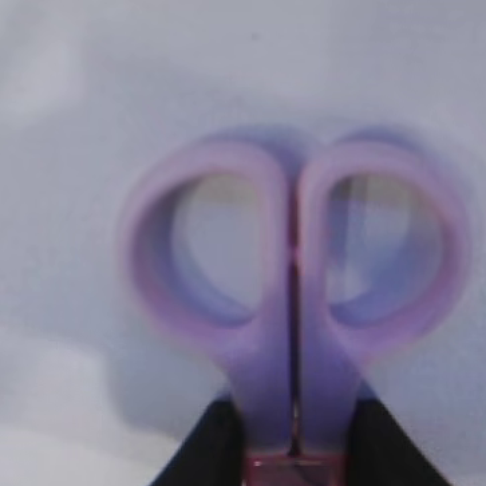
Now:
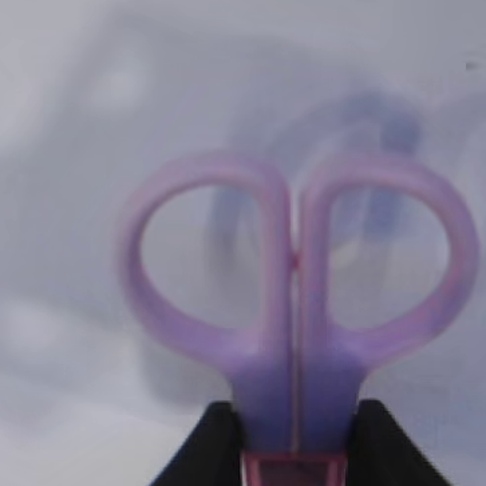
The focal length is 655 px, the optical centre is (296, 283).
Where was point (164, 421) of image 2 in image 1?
[124, 381]
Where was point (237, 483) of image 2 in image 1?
on the gripper
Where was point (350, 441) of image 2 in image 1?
on the gripper
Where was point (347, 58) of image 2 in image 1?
out of view
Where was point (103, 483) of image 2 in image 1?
[69, 458]
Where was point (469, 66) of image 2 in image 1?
out of view
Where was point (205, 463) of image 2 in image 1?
on the gripper
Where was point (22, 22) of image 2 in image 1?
out of view
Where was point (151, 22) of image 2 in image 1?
out of view
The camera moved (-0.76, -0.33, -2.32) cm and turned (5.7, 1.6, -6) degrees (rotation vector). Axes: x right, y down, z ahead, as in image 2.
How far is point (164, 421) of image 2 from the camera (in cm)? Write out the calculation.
Same point in image 1: (124, 381)
Lens distortion: small
With the camera's turn undone = (124, 381) rotated by (-5.7, -1.6, 6) degrees = (88, 430)
Parallax in x = 88 - 164 = -76 px
Pixels from centre = 88 - 296 = -208 px
Depth = (focal length × move right - pixels from centre × move ahead) / parallax = (655 × (-0.76) - (-208) × (-2.32)) / (-76) = (-497.8 - 482.56) / (-76) = -980.36 / (-76) = 12.9 cm
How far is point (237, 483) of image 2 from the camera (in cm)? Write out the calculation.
Same point in image 1: it moves with the camera, so can't triangulate
Estimated depth ≈ 10.5 cm
